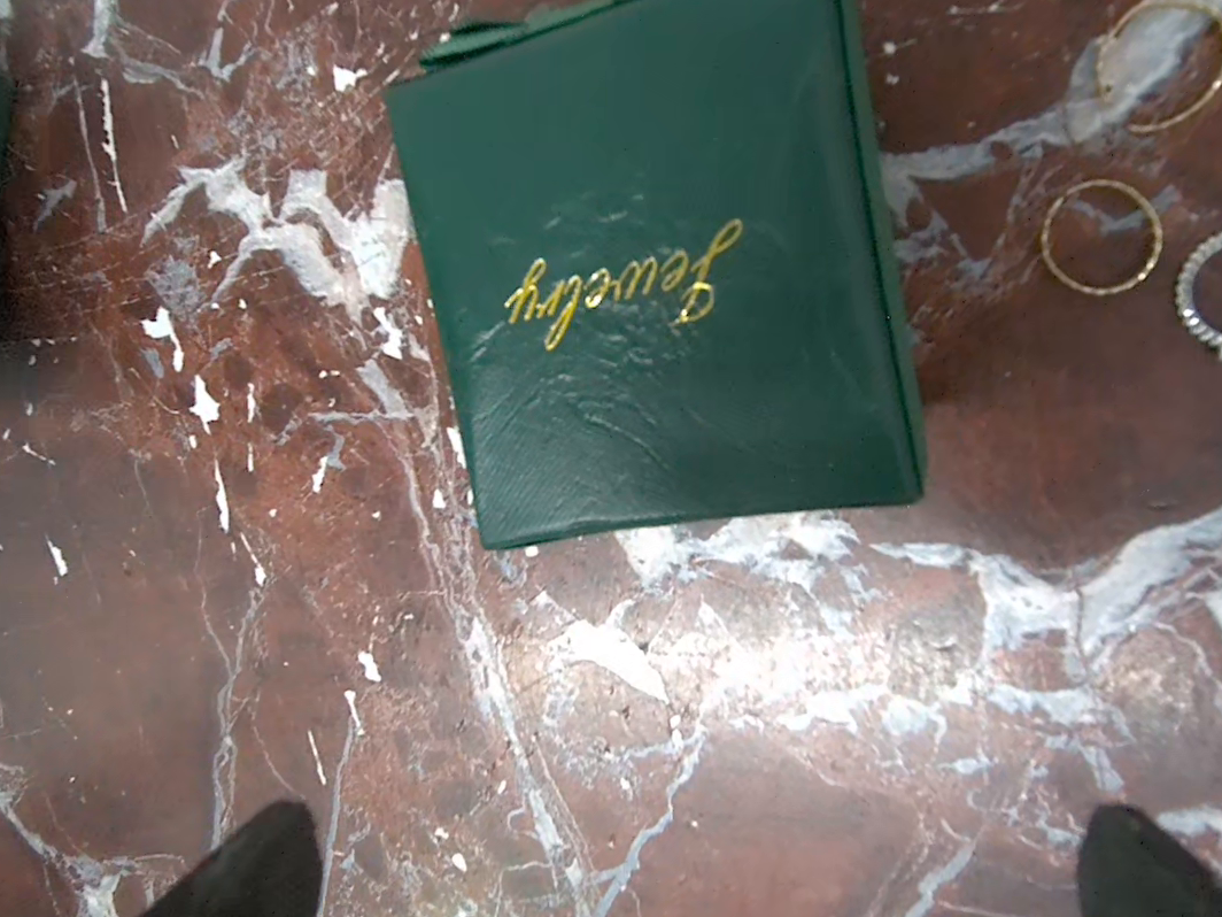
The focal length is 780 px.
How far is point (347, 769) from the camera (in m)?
0.22
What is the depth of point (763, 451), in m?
0.13
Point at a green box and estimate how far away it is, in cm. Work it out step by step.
Pixel: (637, 144)
Edge pixels: (430, 278), (883, 203)
Apparent size = sqrt((883 - 430)^2 + (278 - 203)^2) = 459 px
Physical size: about 8.2 cm
Depth = focal length * physical size / apparent size = 780 * 8.2 / 459 = 13.9 cm
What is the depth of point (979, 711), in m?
0.16
